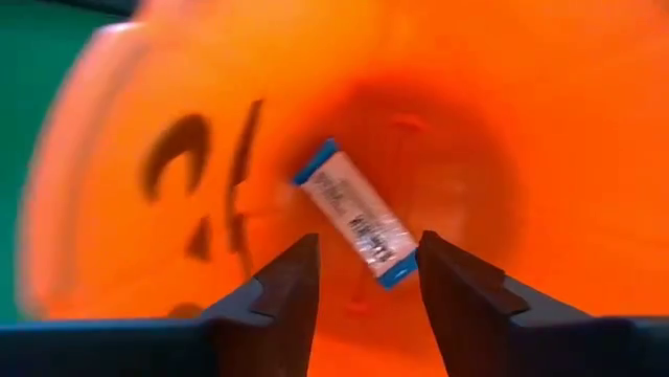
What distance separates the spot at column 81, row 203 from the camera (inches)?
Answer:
About 2.9 in from the camera.
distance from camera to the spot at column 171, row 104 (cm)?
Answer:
About 8.9 cm.
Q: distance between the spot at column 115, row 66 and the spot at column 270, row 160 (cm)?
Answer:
Straight line: 10.3 cm.
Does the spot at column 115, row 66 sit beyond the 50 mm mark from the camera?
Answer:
Yes
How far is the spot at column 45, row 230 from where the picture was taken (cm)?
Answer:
I'd estimate 7.1 cm.
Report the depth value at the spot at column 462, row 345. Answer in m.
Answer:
Close to 0.075 m.
